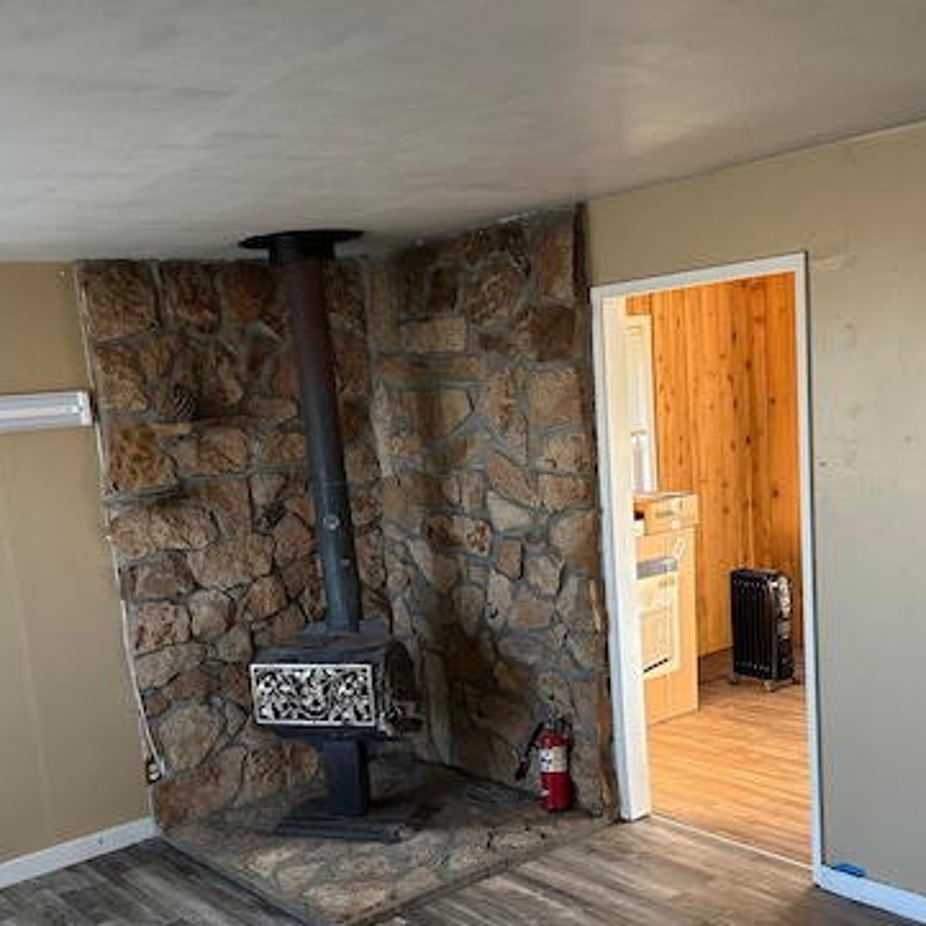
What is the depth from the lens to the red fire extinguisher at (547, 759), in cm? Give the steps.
Edge pixels: (550, 718), (554, 813)
Physical size across the line of sight ≈ 35.6 cm
Size in pixels = √((554 − 550)² + (813 − 718)²) = 95 px
Focal length ≈ 1150 px
Depth = focal length × physical size / size in pixels = 1150 × 35.6 / 95 = 430.9 cm
